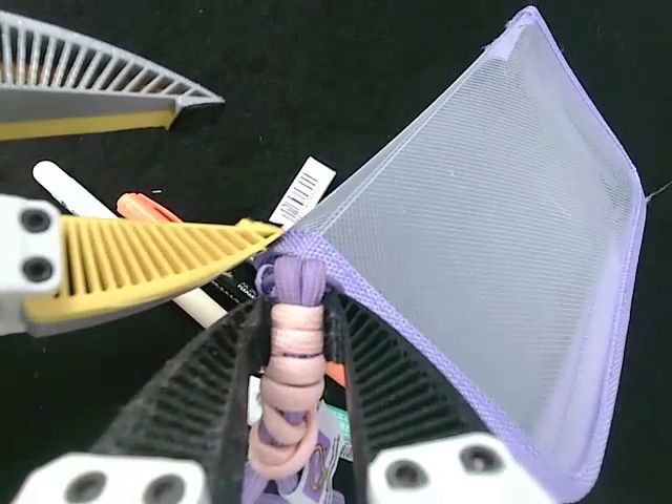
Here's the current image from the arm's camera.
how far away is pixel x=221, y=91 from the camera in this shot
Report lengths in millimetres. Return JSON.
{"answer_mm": 268}

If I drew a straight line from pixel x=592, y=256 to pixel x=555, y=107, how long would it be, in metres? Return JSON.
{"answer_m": 0.097}

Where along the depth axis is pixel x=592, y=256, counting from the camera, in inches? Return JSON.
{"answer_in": 10.7}

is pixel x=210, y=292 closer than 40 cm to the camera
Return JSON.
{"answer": true}

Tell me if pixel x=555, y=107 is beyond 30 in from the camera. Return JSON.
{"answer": false}

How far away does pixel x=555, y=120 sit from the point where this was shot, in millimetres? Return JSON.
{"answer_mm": 294}

